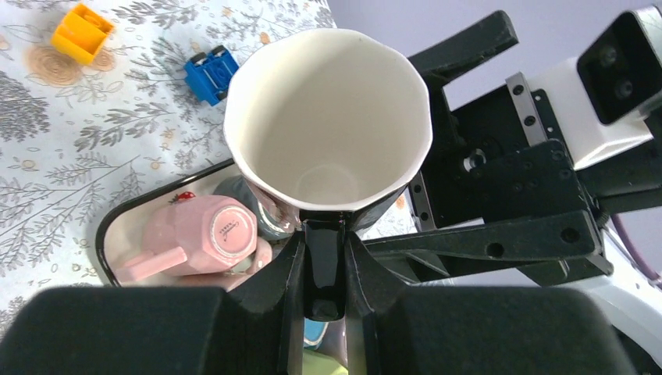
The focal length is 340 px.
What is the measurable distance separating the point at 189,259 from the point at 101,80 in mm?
218

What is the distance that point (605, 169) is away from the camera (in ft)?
0.665

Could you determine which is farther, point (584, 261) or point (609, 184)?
point (609, 184)

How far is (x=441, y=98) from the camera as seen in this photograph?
21.4 centimetres

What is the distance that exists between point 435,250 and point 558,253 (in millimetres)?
55

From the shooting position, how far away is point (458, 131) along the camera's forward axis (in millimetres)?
215

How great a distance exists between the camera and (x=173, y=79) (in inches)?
16.09

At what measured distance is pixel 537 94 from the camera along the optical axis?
19.1cm

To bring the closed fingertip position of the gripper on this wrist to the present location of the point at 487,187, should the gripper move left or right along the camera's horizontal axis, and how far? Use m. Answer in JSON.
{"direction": "right", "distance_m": 0.092}

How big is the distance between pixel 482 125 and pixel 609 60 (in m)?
0.066

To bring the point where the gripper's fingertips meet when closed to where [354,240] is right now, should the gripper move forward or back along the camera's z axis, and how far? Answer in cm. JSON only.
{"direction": "back", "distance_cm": 2.2}

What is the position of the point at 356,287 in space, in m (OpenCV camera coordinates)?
(0.006, 0.024, 0.083)

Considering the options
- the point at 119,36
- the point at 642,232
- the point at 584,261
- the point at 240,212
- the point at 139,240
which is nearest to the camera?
the point at 584,261

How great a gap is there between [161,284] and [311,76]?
0.312 meters

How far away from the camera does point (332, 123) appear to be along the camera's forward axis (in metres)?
0.169

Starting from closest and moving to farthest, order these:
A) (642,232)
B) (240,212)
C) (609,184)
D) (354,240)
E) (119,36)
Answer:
1. (354,240)
2. (609,184)
3. (240,212)
4. (119,36)
5. (642,232)

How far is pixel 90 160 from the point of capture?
331 mm

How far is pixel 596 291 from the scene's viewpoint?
0.961 ft

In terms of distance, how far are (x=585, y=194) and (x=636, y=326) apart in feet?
0.759

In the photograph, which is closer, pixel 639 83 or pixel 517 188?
pixel 639 83

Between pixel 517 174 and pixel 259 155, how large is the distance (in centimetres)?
13.8

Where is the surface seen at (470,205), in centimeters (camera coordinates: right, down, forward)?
(8.4, 0.9, 20.4)

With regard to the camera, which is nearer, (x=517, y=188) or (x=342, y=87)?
(x=342, y=87)

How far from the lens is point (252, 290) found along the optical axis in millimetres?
80

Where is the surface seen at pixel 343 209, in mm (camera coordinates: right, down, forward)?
(4, 7, 119)

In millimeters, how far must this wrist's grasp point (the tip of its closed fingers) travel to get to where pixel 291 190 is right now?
37

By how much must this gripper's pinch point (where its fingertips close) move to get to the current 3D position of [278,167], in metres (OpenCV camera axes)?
(-0.025, -0.030, 0.016)
